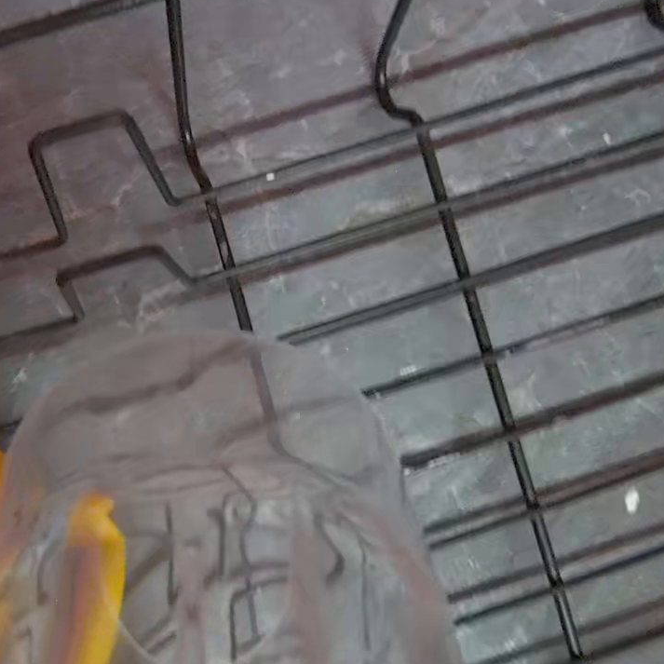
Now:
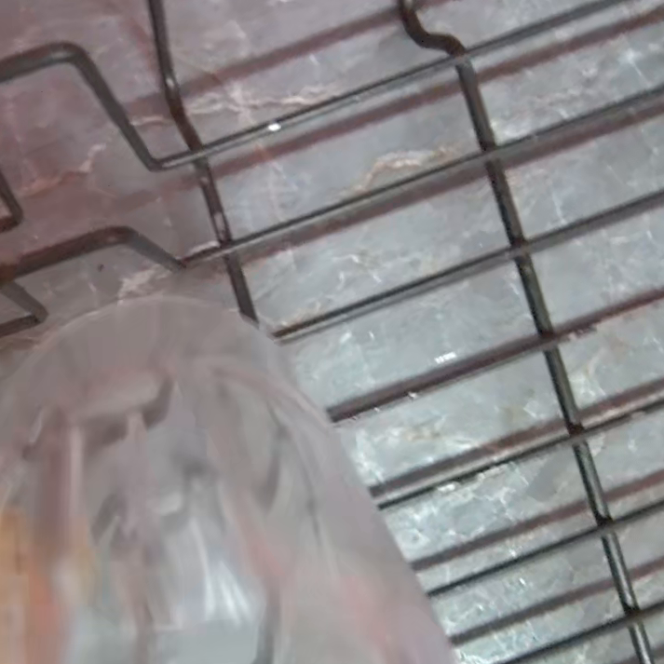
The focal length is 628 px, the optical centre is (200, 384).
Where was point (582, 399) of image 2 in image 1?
[520, 409]
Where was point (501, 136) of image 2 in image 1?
[454, 191]
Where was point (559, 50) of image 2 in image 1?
[504, 124]
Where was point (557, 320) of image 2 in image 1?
[498, 342]
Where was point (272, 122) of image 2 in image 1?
[269, 172]
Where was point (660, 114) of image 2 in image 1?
[587, 178]
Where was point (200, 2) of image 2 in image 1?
[214, 74]
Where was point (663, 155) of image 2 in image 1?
[588, 212]
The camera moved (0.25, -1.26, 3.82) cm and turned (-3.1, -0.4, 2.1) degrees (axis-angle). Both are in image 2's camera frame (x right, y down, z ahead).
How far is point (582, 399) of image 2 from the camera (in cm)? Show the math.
Same point in image 1: (520, 409)
Lens distortion: small
With the camera's turn undone = (520, 409) rotated by (3.1, 0.4, -2.1) degrees = (526, 363)
Parallax in x = 526 − 582 = -56 px
Pixels from centre = 526 − 200 = 326 px
Depth = (focal length × move right − pixels from centre × move ahead) / parallax = (628 × 0.25 − 326 × 3.82) / (-56) = (157 − 1245.32) / (-56) = -1088.32 / (-56) = 19.4 cm
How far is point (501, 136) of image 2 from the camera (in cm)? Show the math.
Same point in image 1: (454, 191)
Lens distortion: small, but non-square pixels can throw off triangulation
Estimated depth ≈ 19.2 cm
